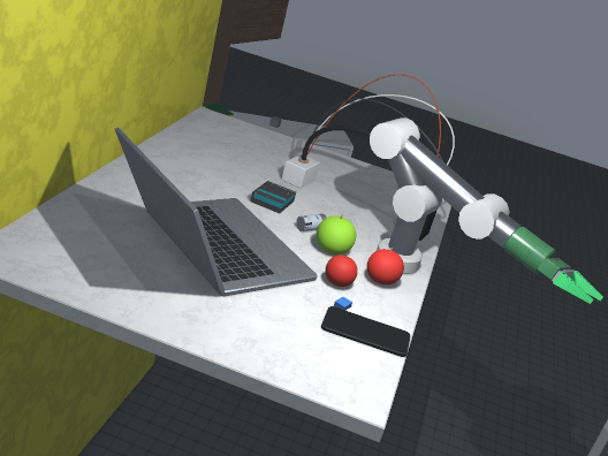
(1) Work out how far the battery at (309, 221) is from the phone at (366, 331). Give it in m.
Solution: The phone at (366, 331) lies at a distance from the battery at (309, 221) of about 0.35 m.
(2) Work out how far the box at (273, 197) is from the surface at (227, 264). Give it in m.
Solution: The surface at (227, 264) lies at a distance from the box at (273, 197) of about 0.31 m.
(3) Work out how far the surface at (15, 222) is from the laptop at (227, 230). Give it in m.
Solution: The laptop at (227, 230) lies at a distance from the surface at (15, 222) of about 0.40 m.
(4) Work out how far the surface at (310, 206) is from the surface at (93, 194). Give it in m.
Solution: The surface at (93, 194) lies at a distance from the surface at (310, 206) of about 0.48 m.
